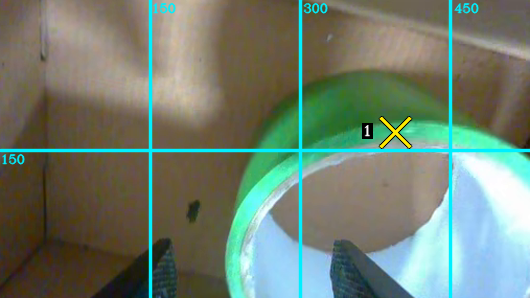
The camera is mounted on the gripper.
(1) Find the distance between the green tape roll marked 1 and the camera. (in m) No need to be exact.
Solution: 0.08 m.
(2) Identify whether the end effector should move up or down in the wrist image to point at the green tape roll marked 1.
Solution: Up.
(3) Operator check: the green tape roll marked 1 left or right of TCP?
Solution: Right.
